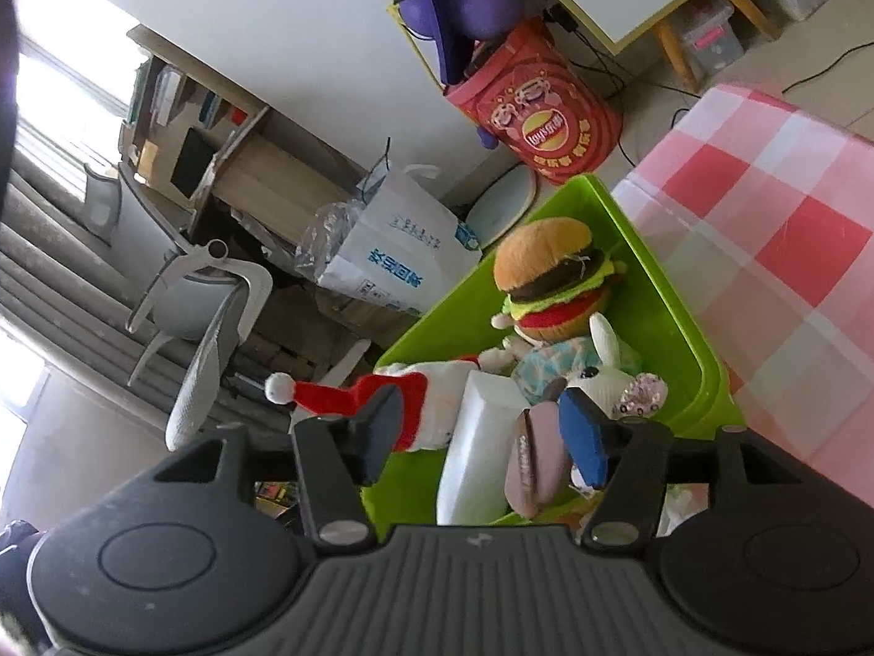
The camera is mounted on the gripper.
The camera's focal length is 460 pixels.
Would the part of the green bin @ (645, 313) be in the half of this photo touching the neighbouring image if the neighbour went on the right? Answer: yes
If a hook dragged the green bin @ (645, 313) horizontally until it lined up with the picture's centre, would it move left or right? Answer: left
